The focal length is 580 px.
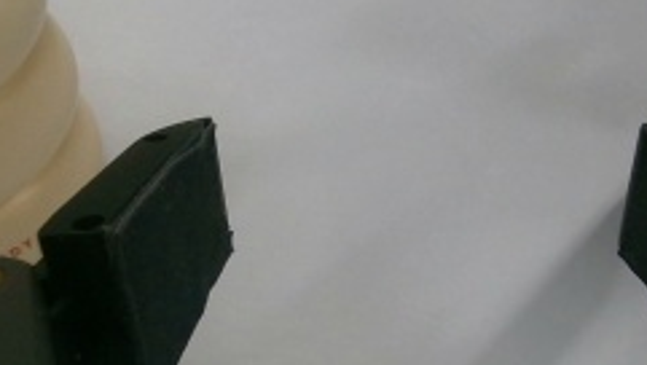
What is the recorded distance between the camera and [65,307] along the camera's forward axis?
0.260ft

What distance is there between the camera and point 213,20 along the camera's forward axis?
0.296 metres

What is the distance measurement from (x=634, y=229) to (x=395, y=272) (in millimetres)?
118

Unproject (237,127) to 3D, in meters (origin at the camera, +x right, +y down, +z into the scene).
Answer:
(-0.035, -0.023, 0.253)

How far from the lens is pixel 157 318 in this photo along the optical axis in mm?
87

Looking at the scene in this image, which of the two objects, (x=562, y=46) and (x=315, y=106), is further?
(x=562, y=46)

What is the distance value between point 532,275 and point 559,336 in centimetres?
2.6

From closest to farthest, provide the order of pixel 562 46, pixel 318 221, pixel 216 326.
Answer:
1. pixel 216 326
2. pixel 318 221
3. pixel 562 46

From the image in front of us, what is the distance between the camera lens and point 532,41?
308mm

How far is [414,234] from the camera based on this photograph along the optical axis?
0.223m

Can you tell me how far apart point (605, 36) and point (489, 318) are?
7.96 inches

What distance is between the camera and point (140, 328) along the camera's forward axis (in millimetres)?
82

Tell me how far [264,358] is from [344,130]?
0.108 meters

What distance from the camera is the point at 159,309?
8.7 centimetres

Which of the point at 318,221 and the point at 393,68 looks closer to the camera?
the point at 318,221

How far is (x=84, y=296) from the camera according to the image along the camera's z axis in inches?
3.14

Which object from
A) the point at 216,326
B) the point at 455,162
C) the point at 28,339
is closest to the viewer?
the point at 28,339

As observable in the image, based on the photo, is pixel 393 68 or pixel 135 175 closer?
pixel 135 175

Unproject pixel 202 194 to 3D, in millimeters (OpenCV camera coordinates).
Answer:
(-21, 2, 104)

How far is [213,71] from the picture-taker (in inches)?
10.74

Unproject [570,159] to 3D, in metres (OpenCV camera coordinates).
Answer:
(0.113, -0.011, 0.255)

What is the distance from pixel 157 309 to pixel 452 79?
22.6cm
